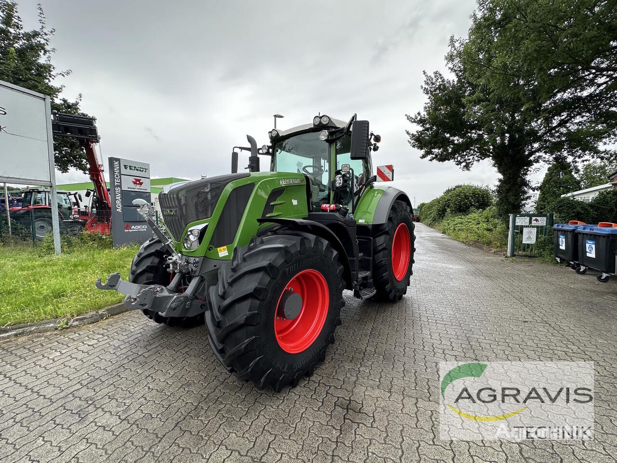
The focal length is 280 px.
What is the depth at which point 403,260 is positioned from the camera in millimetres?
4684

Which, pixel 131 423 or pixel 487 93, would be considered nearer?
pixel 131 423

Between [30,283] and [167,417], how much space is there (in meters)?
4.37

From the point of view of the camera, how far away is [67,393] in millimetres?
2186

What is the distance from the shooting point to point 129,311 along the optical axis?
3.93 meters

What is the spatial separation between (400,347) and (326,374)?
92 cm

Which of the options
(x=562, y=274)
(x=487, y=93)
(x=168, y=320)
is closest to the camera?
(x=168, y=320)

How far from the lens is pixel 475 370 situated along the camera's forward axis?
8.13 feet

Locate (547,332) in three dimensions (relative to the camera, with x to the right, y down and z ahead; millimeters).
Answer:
(2745, 1158, 3268)

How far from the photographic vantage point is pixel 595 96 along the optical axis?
27.9ft

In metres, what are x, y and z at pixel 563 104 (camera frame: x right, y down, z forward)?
(7.80, -3.87, 8.72)

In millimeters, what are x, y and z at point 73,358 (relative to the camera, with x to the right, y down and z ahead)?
(-2252, 1215, 2725)

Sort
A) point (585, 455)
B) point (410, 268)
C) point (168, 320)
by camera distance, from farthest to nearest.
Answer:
point (410, 268)
point (168, 320)
point (585, 455)

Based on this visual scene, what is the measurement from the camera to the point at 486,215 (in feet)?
49.5

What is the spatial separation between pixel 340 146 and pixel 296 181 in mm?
998

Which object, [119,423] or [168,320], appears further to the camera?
[168,320]

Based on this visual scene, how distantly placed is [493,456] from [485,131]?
1088cm

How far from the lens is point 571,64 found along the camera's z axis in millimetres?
5688

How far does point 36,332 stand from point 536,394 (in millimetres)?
4981

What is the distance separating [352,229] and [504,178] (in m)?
10.7

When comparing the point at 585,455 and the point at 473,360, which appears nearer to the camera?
the point at 585,455

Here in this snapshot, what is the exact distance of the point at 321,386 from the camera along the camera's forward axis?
226cm

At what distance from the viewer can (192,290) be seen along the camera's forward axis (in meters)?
2.22
